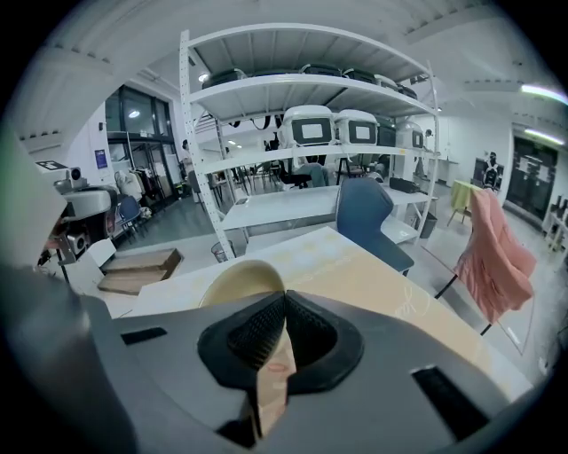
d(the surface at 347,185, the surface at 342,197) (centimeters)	9.8
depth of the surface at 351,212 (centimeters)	81.1
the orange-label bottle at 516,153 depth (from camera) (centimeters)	not in frame
